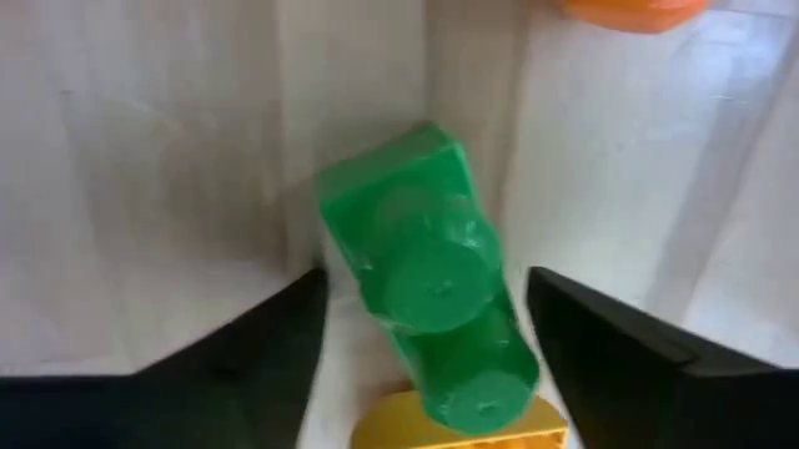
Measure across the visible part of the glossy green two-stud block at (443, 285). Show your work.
Actual span ≈ 2.4 cm
Endpoints: (372, 316), (503, 260)
Apparent span = √((503 − 372)² + (316 − 260)²) = 142 px
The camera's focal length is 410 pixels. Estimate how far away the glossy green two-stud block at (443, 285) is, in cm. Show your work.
Distance from the camera = focal length × actual span ÷ apparent span = 410 × 2.4 ÷ 142 = 6.9 cm
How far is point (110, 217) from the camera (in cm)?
8.8
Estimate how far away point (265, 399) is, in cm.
6.7
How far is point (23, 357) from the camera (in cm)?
9.9
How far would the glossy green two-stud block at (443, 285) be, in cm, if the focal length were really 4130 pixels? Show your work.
Distance from the camera = focal length × actual span ÷ apparent span = 4130 × 2.4 ÷ 142 = 69.8 cm
